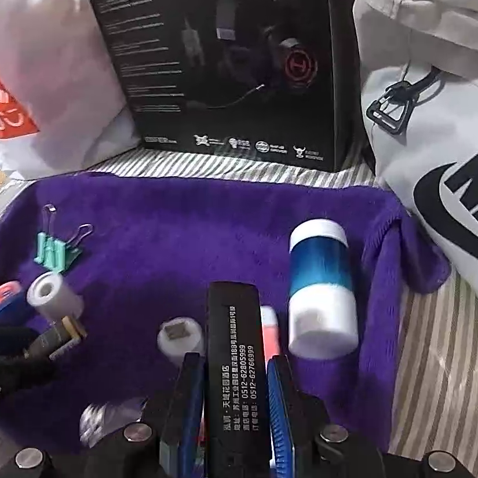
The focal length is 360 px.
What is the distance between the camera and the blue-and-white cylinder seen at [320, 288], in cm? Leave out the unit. 17.7
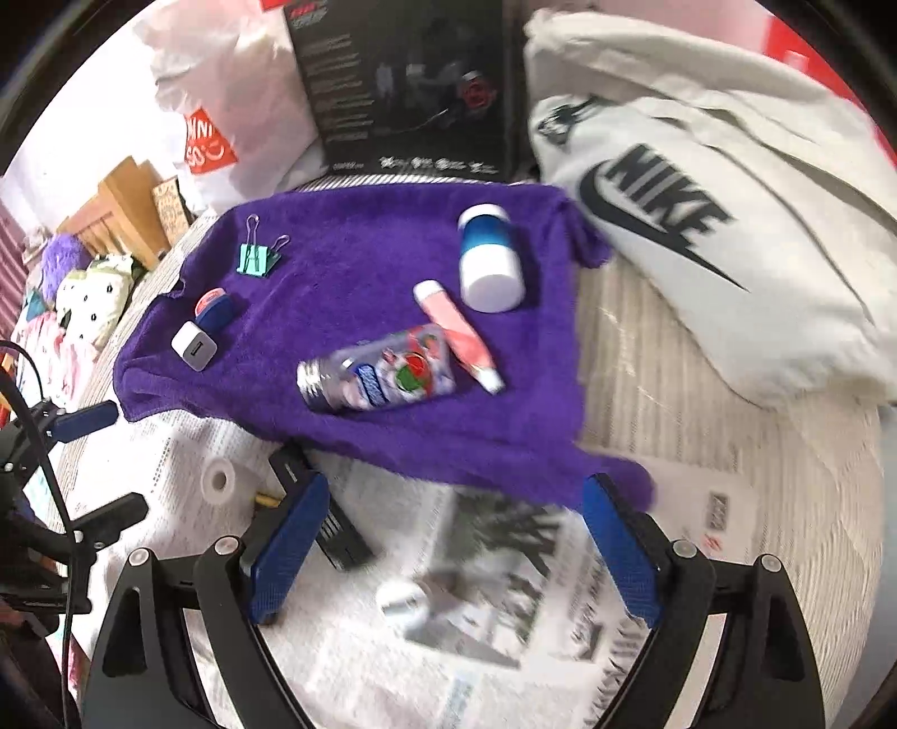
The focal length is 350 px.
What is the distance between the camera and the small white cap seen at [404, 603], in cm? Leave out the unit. 12.7
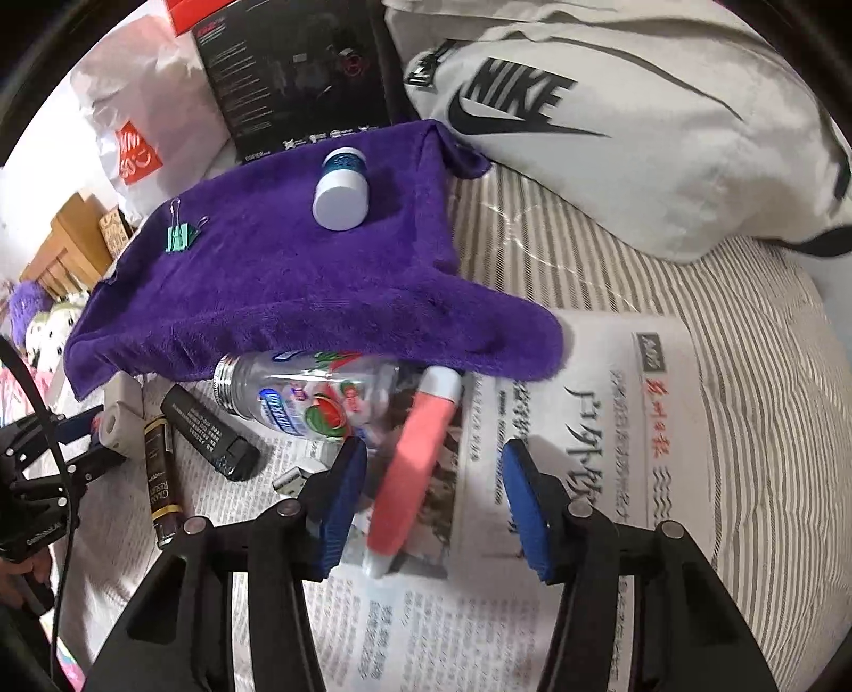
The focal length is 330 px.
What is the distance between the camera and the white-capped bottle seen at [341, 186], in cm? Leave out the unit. 17.6
